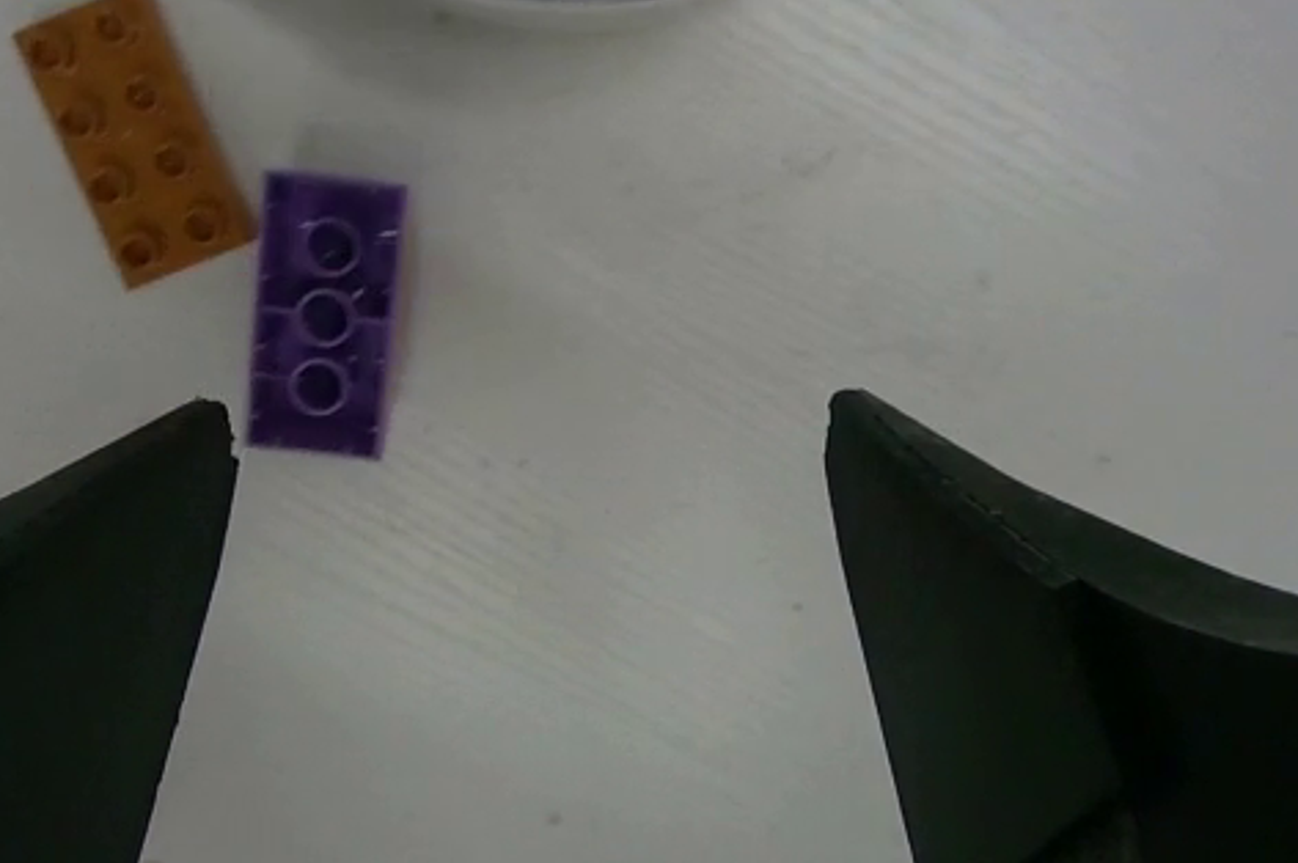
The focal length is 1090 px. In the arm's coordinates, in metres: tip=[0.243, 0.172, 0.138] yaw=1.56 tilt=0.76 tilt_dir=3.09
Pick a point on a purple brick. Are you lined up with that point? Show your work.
Purple brick: at (334, 314)
Spot straight below the gripper: (529, 301)
Offset right in the picture ≈ -0.045 m
Offset up in the picture ≈ 0.001 m
Picture right, in the arm's axes = (cos(yaw), sin(yaw)) = (cos(1.56), sin(1.56)) = (0.011, 1.000)
Picture up, in the arm's axes = (-sin(yaw), cos(yaw)) = (-1.000, 0.011)
Move = offset right × picture right + offset up × picture up = -0.045 × (0.011, 1.000) + 0.001 × (-1.000, 0.011) = (-0.001, -0.045) m
New position = tip + move = (0.243, 0.172) + (-0.001, -0.045) = (0.242, 0.127) m
Length of the move = √((-0.001)² + (-0.045)²) = 0.045 m
Lined up (within 0.02 m)? 0.045 ≥ 0.02, so no
